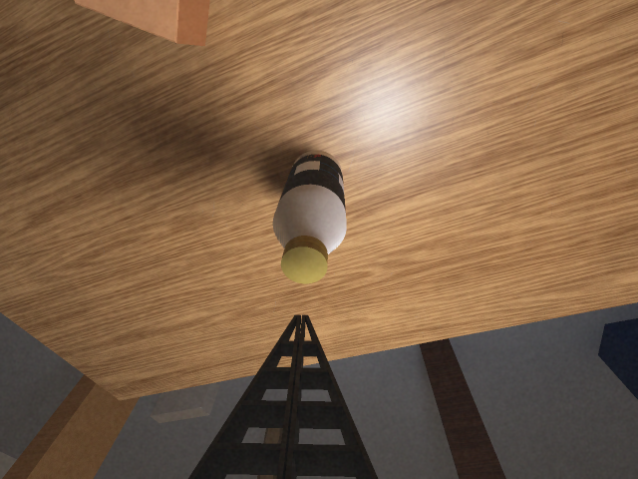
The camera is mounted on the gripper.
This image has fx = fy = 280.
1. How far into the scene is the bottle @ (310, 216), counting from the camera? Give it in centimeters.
19.7 centimeters
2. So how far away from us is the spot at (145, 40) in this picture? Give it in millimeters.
257 millimeters
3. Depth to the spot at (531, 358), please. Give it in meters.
1.855 meters
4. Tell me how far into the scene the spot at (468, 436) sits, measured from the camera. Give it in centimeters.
125.3 centimeters
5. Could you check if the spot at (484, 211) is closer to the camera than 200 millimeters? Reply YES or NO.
NO
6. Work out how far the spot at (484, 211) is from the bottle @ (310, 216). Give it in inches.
9.6 inches
